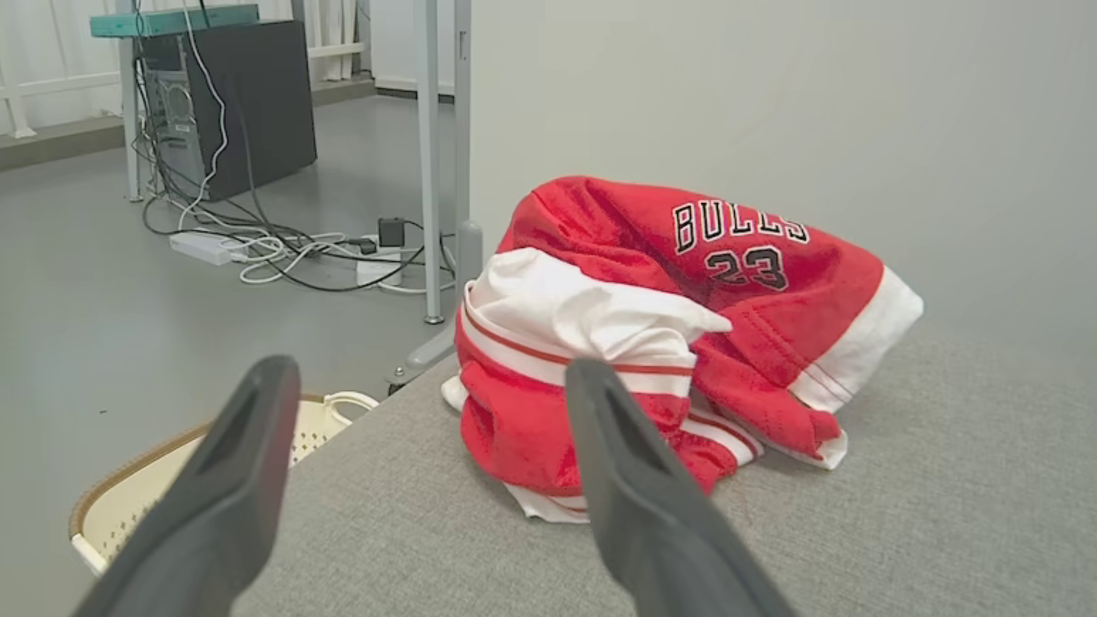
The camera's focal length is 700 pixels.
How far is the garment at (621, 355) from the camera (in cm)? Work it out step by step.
Actual size: about 18.6 cm
Endpoints: (460, 311), (832, 414)
Size in the image = sqrt((832 - 460)^2 + (414 - 311)^2) = 386 px
Distance = focal length * actual size / size in the image = 700 * 18.6 / 386 = 33.7 cm
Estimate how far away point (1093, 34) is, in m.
0.568
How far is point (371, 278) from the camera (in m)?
1.445
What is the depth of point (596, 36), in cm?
83.5
